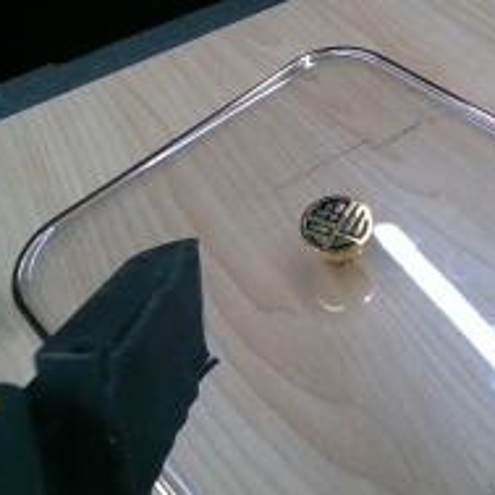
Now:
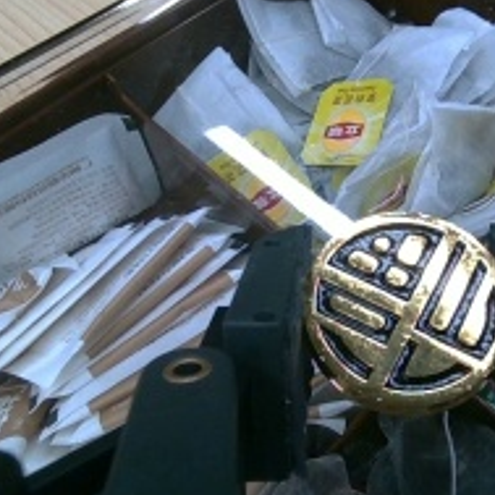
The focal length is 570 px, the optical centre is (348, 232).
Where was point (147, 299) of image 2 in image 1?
out of view
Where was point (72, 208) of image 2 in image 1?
out of view
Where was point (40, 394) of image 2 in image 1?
out of view
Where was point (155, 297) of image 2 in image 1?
out of view
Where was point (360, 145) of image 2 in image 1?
out of view
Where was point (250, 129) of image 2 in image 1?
out of view
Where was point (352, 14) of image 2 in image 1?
out of view
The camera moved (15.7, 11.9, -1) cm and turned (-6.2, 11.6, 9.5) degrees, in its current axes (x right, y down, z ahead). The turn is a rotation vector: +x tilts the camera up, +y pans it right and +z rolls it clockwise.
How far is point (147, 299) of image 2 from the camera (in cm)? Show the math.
In image 1: out of view, so can't triangulate
Depth ≈ 15.4 cm
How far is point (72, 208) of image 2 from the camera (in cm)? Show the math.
In image 1: out of view, so can't triangulate
Depth ≈ 18.3 cm
